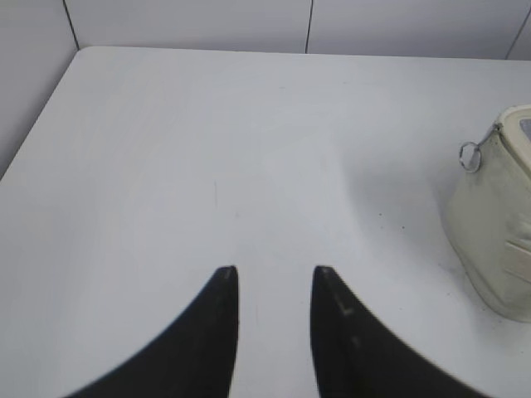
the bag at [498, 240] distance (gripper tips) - 0.323 m.
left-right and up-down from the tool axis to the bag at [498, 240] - 0.204 m right / 0.103 m down.
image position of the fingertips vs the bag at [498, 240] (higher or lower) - Lower.
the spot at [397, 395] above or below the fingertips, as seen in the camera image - Below.
